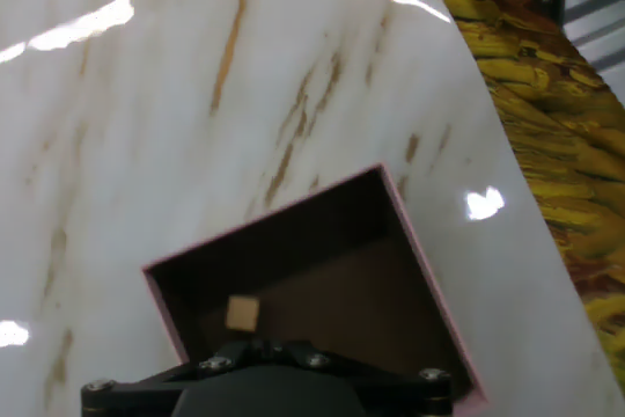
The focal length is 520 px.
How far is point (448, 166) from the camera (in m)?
0.35
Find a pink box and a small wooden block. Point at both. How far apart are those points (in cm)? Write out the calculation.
Pink box: at (328, 260), depth ≈ 34.8 cm
Small wooden block: at (243, 307), depth ≈ 32.9 cm
Offset across the image ≈ 6.2 cm
Depth offset = 34.8 - 32.9 = 1.9 cm
Total distance = sqrt(offset across the image^2 + depth offset^2) = sqrt(6.2^2 + 1.9^2) = 6.5 cm
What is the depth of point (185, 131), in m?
0.35
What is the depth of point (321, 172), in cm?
35.2
